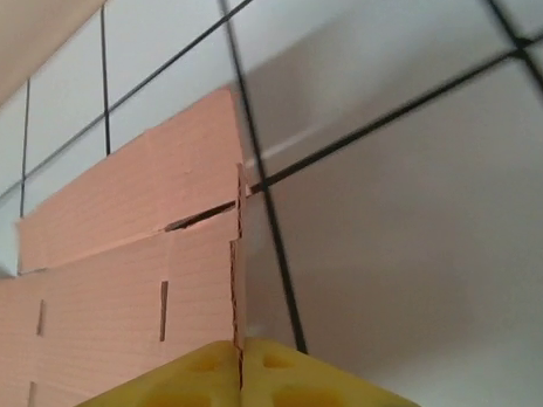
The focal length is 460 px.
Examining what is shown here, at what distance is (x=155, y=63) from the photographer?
263 mm

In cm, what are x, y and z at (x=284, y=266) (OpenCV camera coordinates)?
(0.5, 2.4, 17.7)

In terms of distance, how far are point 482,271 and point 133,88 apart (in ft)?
0.701

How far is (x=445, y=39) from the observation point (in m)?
0.164

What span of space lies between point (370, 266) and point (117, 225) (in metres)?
0.117

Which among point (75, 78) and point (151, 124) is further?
point (75, 78)

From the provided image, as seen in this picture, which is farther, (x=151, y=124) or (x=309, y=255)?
(x=151, y=124)

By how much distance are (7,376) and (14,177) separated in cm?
14.8

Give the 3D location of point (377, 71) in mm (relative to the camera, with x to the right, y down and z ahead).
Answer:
(39, -49, 176)

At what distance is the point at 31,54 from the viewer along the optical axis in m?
0.379

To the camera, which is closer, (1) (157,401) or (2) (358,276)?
(1) (157,401)

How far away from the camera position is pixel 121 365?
0.624 feet

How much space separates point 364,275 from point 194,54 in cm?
15.3

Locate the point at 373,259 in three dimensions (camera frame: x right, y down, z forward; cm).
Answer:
(3.4, 1.8, 15.8)

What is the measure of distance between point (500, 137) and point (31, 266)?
265 mm

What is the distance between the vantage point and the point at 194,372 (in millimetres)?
77

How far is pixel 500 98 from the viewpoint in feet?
0.487

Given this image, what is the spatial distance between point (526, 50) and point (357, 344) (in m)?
0.106

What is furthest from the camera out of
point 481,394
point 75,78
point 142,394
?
point 75,78

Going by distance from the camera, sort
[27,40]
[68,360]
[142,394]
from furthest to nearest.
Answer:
[27,40] > [68,360] > [142,394]

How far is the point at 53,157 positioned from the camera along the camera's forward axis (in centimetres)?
30.7

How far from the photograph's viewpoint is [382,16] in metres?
0.181

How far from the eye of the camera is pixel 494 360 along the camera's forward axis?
13.1cm
